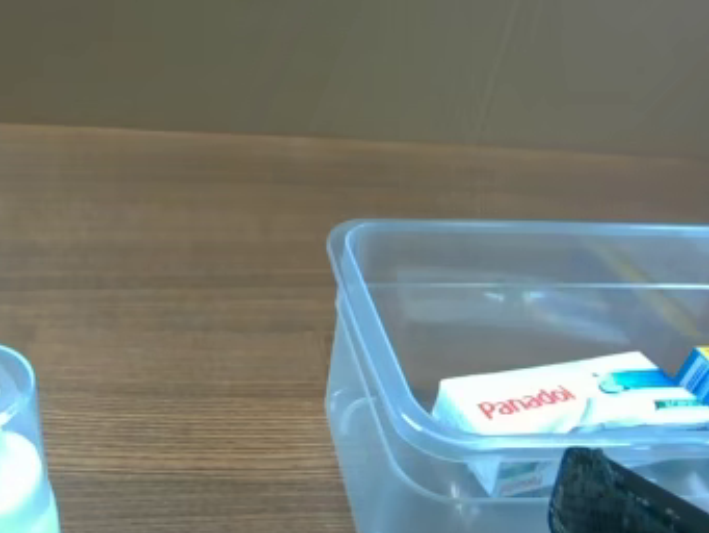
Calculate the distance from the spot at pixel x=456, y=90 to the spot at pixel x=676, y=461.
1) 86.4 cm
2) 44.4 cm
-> 2
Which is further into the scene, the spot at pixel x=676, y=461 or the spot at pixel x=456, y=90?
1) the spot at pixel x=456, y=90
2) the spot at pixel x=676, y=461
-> 1
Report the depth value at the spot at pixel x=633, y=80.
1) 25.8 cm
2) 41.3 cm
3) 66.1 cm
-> 3
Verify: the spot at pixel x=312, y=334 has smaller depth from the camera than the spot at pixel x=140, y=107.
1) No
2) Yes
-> 2
